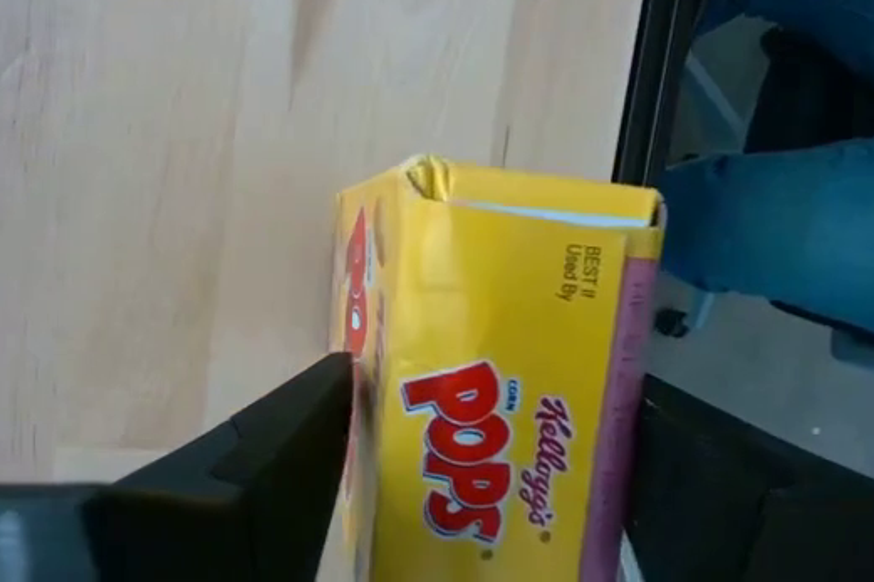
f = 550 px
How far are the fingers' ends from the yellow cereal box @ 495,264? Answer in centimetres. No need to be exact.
4cm.
